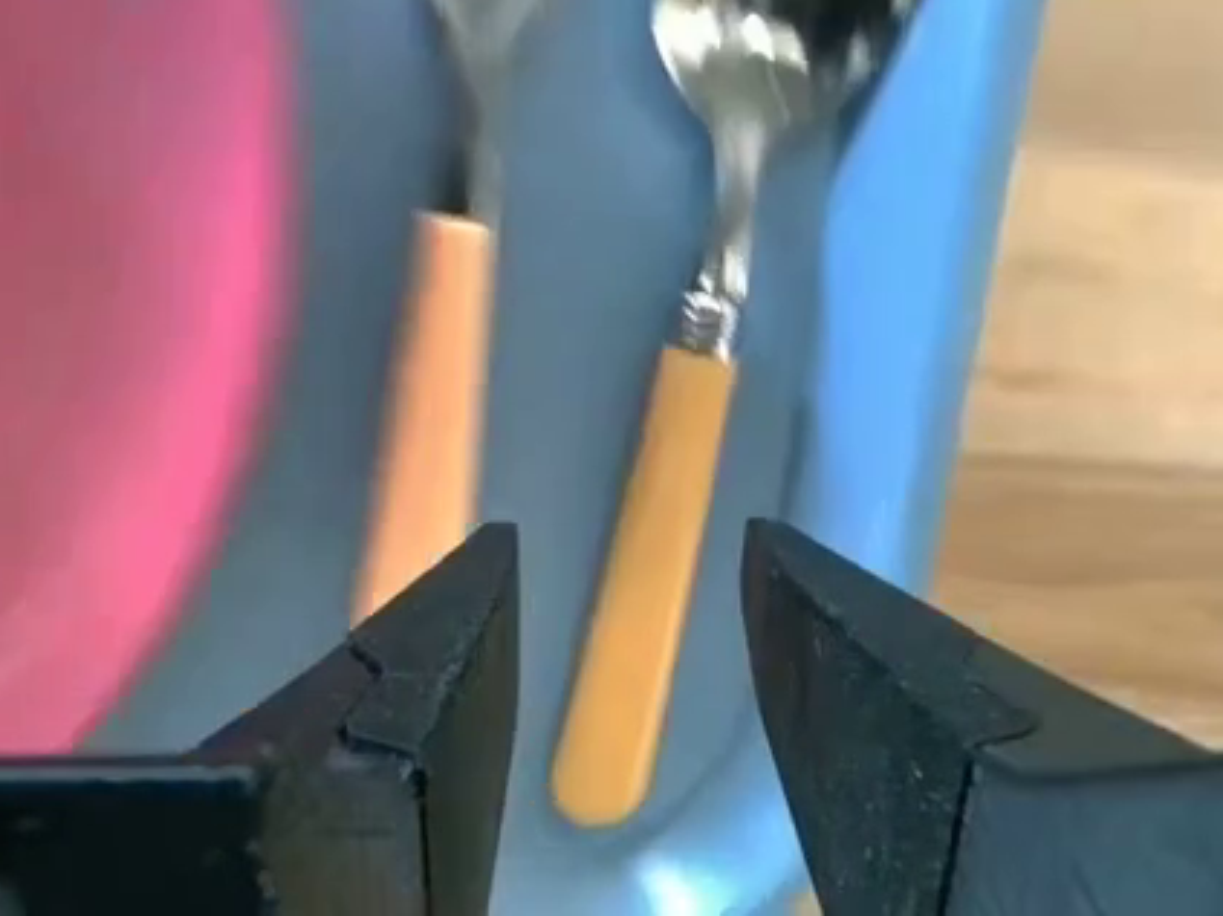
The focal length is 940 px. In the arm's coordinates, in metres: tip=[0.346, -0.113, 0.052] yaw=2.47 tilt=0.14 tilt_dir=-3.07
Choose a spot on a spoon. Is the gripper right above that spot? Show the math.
Spoon: at (724, 310)
Going straight down, the gripper lands at: (580, 415)
Error right in the picture ~ 0.026 m
Error up in the picture ~ 0.018 m
Picture right, in the arm's axes = (cos(yaw), sin(yaw)) = (cos(2.47), sin(2.47)) = (-0.783, 0.622)
Picture up, in the arm's axes = (-sin(yaw), cos(yaw)) = (-0.622, -0.783)
Move = error right * picture right + error up * picture up = 0.026 * (-0.783, 0.622) + 0.018 * (-0.622, -0.783) = (-0.032, 0.002) m
New position = tip + move = (0.346, -0.113) + (-0.032, 0.002) = (0.314, -0.111) m
Length of the move = sqrt((-0.032)**2 + 0.002**2) = 0.032 m
Lined up (within 0.02 m)? 0.032 >= 0.02, so no
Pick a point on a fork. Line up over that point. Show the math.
Fork: at (435, 342)
Going straight down, the gripper lands at: (580, 415)
Error right in the picture ~ -0.024 m
Error up in the picture ~ 0.016 m
Picture right, in the arm's axes = (cos(yaw), sin(yaw)) = (cos(2.47), sin(2.47)) = (-0.783, 0.622)
Picture up, in the arm's axes = (-sin(yaw), cos(yaw)) = (-0.622, -0.783)
Move = error right * picture right + error up * picture up = -0.024 * (-0.783, 0.622) + 0.016 * (-0.622, -0.783) = (0.009, -0.027) m
New position = tip + move = (0.346, -0.113) + (0.009, -0.027) = (0.355, -0.140) m
Length of the move = sqrt(0.009**2 + (-0.027)**2) = 0.028 m
Lined up before the move (within 0.02 m)? 0.028 >= 0.02, so no
